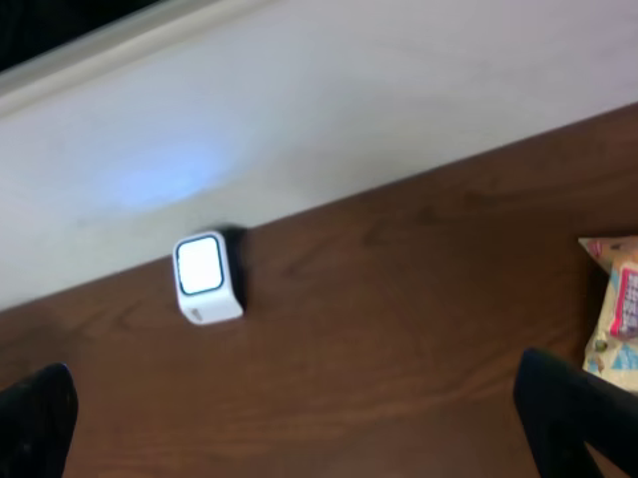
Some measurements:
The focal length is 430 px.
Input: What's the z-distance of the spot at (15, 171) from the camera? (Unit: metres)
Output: 0.535
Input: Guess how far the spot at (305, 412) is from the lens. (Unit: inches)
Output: 22.6
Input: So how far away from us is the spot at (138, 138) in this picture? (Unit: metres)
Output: 0.536
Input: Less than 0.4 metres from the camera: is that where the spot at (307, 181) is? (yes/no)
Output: No
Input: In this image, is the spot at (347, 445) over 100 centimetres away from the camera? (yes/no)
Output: No
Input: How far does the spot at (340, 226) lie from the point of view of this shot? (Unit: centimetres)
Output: 70.6
